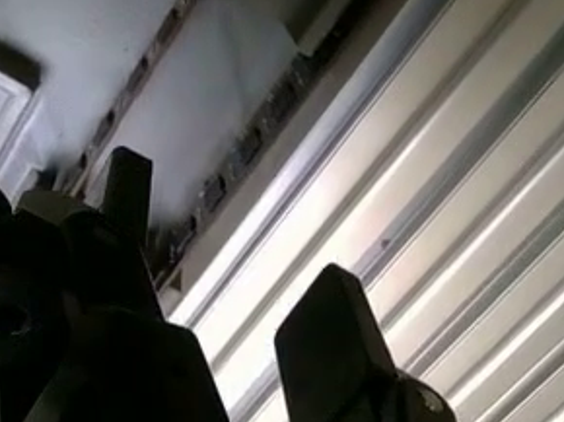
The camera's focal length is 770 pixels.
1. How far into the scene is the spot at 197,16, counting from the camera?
208 mm
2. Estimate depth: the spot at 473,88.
235 mm
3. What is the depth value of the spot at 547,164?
248 mm
